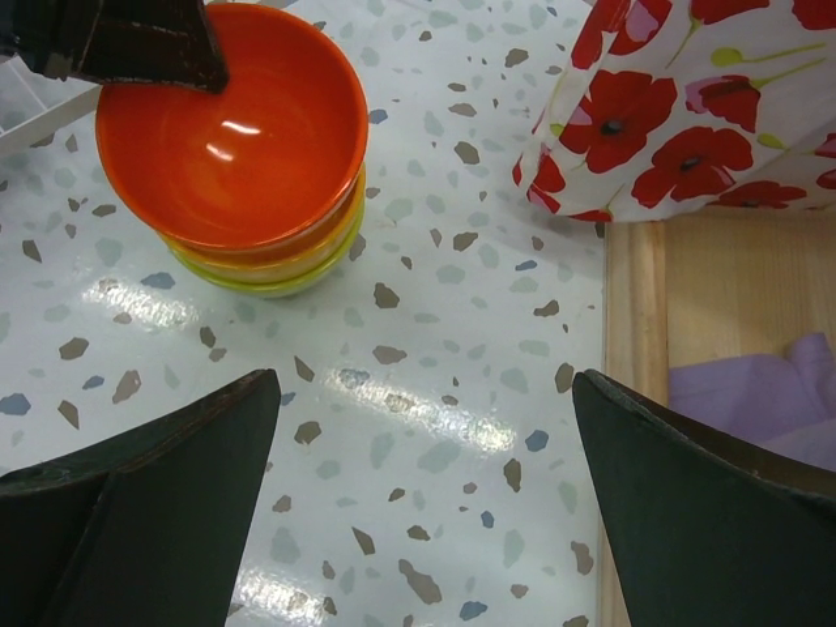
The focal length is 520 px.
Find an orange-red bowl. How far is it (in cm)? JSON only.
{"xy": [242, 169], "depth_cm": 25.1}
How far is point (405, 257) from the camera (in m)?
0.34
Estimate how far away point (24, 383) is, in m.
0.29
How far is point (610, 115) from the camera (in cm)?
24.5
